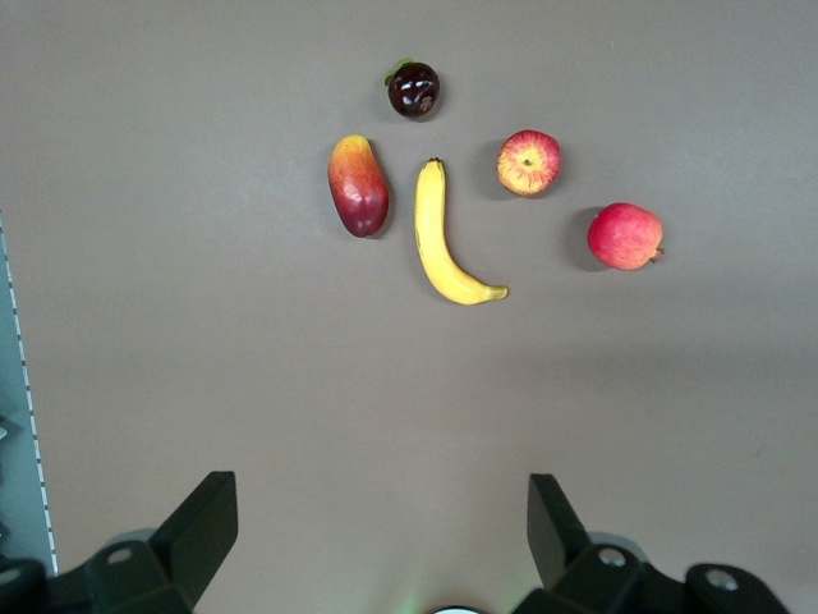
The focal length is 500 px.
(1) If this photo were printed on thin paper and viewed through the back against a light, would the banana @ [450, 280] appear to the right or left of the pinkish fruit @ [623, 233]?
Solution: right
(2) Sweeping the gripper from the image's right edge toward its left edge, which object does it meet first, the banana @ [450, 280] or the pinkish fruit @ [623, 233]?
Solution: the pinkish fruit
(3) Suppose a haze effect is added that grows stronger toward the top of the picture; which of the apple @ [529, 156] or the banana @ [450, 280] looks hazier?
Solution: the apple
